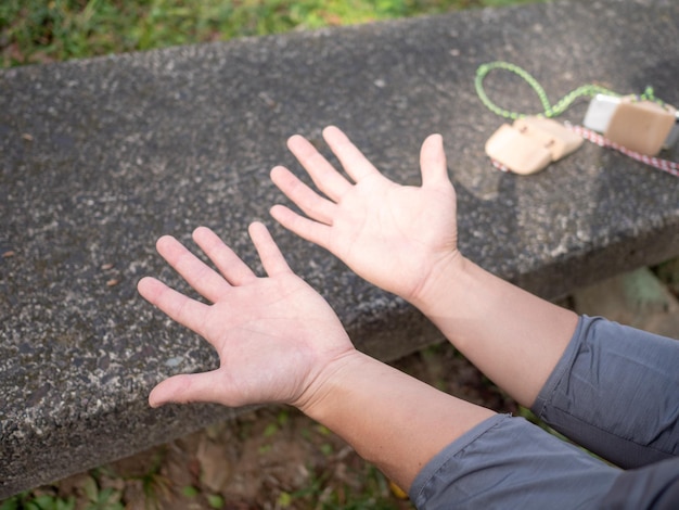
Question: From where the camera sits, does the spot at pixel (476, 310) lie nearer than the tan leather pouch at (532, 144)? Format: JSON
Answer: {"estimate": true}

Question: From where the camera sits, does the spot at pixel (107, 280) lie nearer than the spot at pixel (592, 20)? Format: JSON
Answer: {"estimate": true}

Question: Estimate how far from the lens the spot at pixel (50, 134) is. I need it in cm. Format: JSON
Answer: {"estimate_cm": 98}

